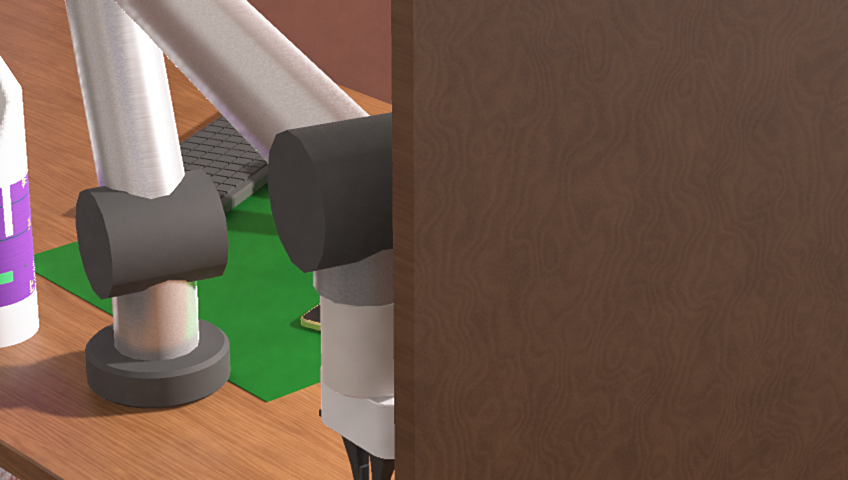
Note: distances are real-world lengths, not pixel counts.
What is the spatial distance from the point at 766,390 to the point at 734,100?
25.1cm

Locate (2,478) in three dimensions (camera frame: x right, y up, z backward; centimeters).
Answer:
(-61.9, -35.0, -339.7)

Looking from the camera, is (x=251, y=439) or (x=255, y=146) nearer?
(x=255, y=146)

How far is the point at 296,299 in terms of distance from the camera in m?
2.207

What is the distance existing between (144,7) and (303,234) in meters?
0.347

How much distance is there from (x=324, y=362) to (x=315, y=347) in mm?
521

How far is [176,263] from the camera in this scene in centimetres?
196.7

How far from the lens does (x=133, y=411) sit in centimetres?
199.6

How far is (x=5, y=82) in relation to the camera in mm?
2042

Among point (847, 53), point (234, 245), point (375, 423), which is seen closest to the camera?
point (375, 423)

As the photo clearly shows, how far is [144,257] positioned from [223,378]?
14.6 centimetres

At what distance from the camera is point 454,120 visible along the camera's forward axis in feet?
4.692

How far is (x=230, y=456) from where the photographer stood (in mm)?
1921

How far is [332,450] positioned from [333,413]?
1.024 ft

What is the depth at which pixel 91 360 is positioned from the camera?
2.012 meters

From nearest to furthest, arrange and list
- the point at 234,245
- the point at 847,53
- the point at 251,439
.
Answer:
the point at 847,53, the point at 251,439, the point at 234,245

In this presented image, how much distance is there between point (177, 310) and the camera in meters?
1.996

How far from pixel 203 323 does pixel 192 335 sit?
5.6 centimetres

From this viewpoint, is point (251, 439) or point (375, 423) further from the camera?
point (251, 439)

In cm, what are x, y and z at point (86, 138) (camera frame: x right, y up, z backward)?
(-38.1, 11.5, -261.4)

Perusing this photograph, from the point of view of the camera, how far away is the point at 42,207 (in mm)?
2425

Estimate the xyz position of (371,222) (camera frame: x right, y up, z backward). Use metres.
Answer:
(-0.034, 0.011, -1.509)

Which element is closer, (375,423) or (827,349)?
(375,423)
